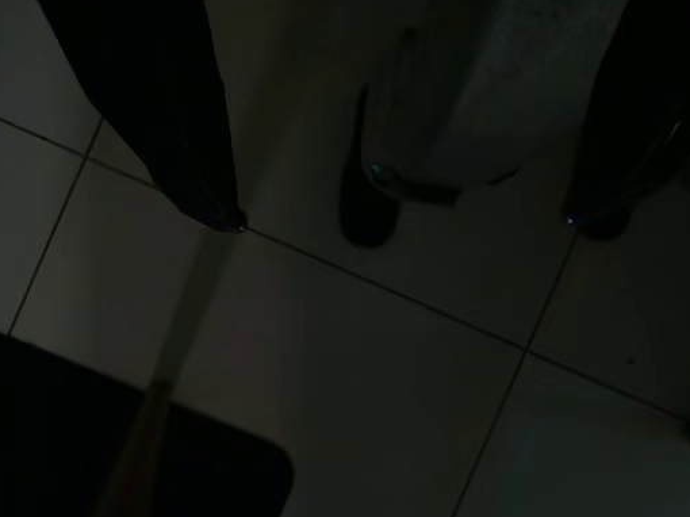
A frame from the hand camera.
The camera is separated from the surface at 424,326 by 25.8 inches.
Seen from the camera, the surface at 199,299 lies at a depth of 25.7 inches.
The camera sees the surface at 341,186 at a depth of 25.8 inches.
